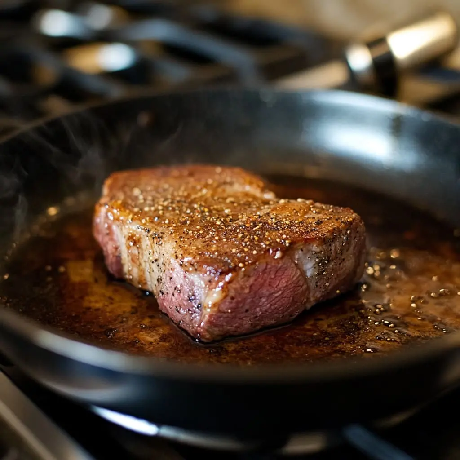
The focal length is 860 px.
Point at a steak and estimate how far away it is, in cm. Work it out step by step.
Position in the image: (225, 246)
Opposite edges: (95, 222), (361, 273)
Span in pixels = sqrt((361 - 95)**2 + (273 - 222)**2) = 271 px
Actual span ~ 13.5 cm
Distance = focal length * actual span / span in pixels = 860 * 13.5 / 271 = 42.8 cm
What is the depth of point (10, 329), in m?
0.340
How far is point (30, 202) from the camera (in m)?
0.512
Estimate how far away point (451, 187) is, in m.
0.531
